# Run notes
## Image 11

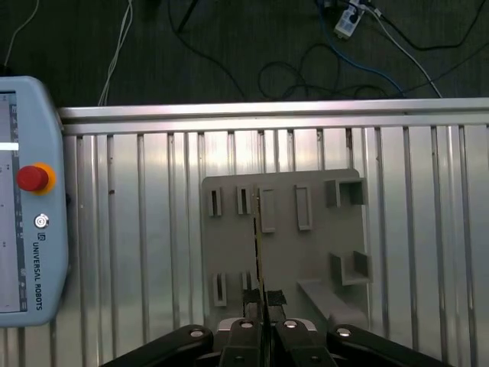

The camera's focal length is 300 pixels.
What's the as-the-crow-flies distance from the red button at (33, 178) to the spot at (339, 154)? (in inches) My estimate is 14.6 inches.
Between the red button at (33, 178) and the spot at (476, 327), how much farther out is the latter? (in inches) It's 2.9 inches deeper.
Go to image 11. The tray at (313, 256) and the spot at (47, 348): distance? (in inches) Estimated: 14.2 inches.
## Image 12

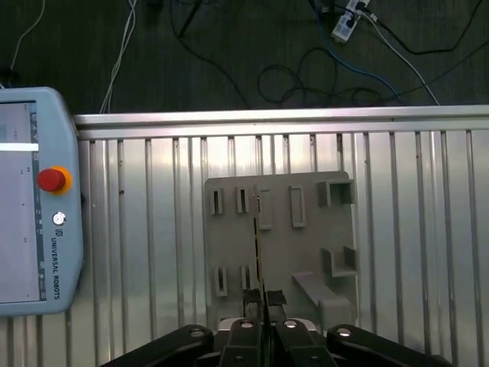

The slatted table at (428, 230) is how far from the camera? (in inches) It's roughly 17.5 inches from the lens.
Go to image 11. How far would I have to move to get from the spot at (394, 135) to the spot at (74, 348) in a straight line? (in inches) Straight line: 20.0 inches.
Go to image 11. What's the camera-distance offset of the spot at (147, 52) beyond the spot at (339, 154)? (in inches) Just about 32.9 inches.
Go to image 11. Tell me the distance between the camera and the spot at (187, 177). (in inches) 15.8 inches or so.
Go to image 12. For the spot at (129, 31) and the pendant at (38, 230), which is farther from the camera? The spot at (129, 31).
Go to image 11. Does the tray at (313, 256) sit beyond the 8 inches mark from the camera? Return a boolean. true
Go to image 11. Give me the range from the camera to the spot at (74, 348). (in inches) That's 15.2 inches.
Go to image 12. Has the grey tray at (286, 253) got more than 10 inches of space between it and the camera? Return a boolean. true
